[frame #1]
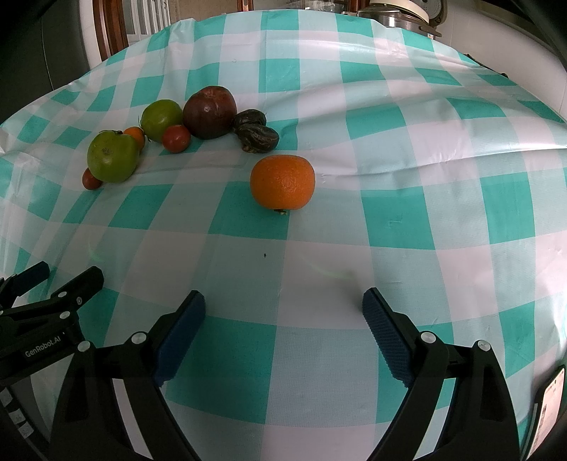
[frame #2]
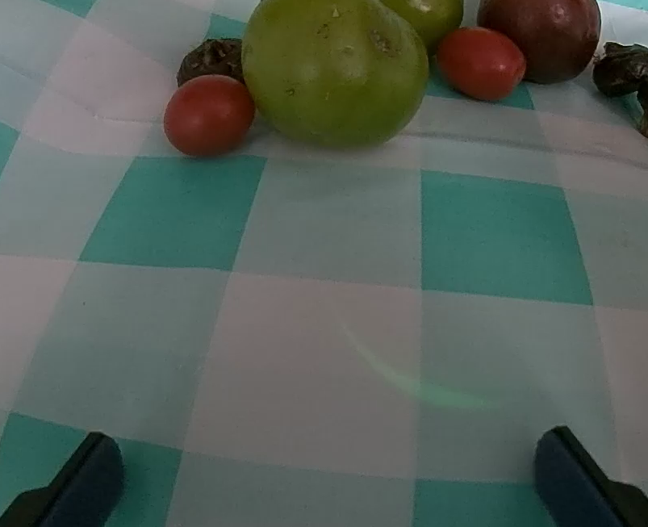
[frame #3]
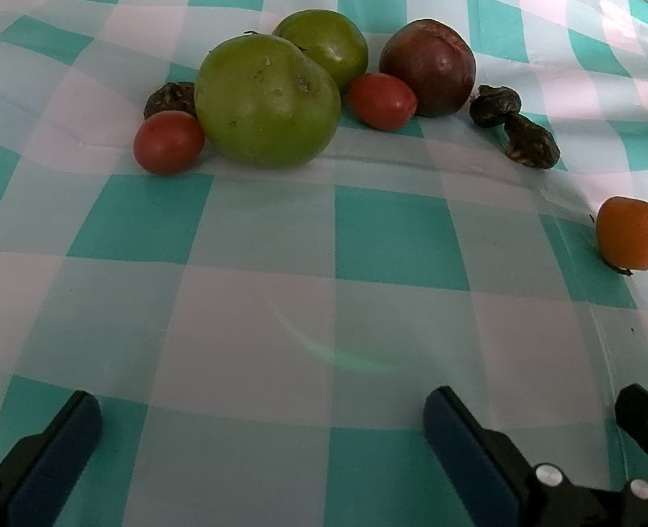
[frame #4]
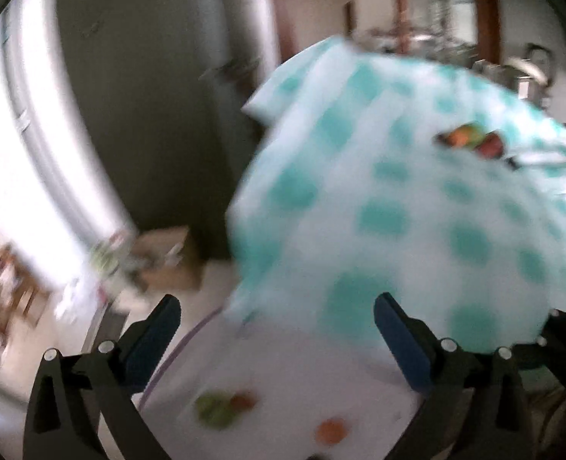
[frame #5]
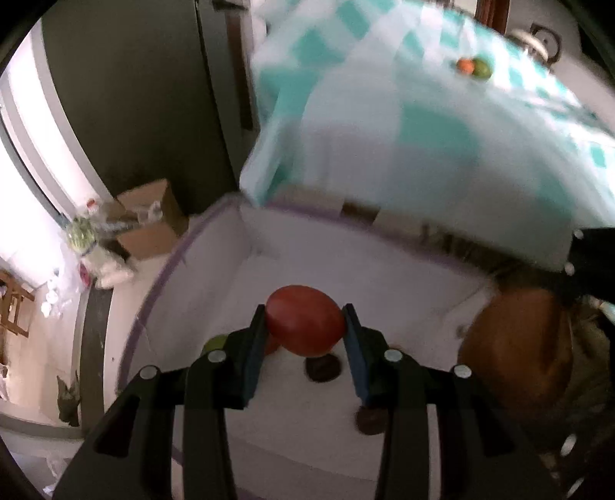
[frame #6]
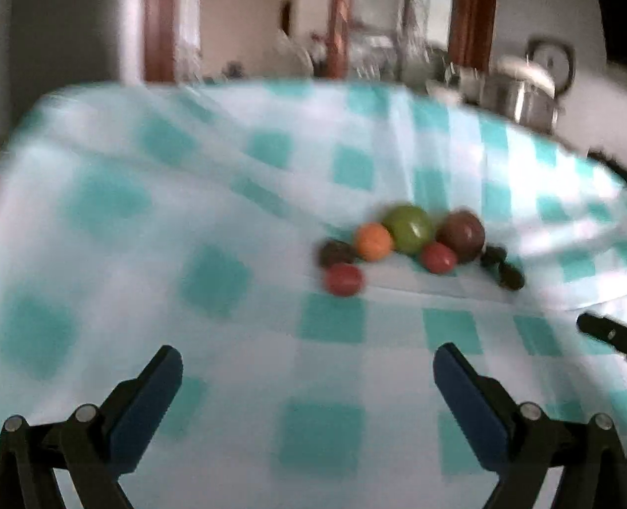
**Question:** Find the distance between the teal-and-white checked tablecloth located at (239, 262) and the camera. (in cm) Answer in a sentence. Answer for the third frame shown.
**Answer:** I'd say 12.7 cm.

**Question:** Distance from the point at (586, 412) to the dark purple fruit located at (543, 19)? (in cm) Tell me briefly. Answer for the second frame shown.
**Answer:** Around 15.5 cm.

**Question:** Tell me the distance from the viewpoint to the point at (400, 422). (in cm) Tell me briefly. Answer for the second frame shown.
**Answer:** Maybe 10.2 cm.

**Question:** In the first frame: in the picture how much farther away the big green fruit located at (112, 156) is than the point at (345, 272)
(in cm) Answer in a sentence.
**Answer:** My estimate is 3.0 cm.

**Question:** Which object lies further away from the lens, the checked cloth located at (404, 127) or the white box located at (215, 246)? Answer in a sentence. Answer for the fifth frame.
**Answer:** It's the white box.

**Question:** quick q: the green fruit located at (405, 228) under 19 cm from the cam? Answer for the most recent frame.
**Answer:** no

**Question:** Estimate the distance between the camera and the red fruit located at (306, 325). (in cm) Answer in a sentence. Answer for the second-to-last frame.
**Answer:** The camera is 10.6 cm from the red fruit located at (306, 325).

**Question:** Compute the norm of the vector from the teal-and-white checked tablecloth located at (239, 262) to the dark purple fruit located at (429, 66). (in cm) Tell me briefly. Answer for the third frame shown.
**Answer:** Estimated: 14.6 cm.

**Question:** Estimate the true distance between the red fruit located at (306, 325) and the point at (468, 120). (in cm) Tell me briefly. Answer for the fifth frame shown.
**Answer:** approx 19.9 cm

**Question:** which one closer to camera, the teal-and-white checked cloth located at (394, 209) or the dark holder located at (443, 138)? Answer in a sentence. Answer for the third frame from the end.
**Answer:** The teal-and-white checked cloth is closer to the camera.

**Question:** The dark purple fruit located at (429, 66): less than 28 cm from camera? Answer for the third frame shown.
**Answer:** yes

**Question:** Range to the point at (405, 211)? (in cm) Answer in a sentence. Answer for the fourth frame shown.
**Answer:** The camera is 27.5 cm from the point at (405, 211).

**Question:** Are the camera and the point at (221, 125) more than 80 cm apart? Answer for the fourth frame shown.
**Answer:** no

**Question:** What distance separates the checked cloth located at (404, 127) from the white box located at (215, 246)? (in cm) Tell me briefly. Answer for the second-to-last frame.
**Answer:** Estimated: 24.0 cm.

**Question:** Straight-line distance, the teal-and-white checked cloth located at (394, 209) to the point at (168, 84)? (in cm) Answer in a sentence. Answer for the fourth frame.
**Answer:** The distance is about 69.6 cm.

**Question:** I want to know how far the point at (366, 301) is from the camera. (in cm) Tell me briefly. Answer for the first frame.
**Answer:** Depth: 9.5 cm.

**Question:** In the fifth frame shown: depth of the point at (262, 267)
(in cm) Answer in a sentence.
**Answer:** I'd estimate 33.7 cm.

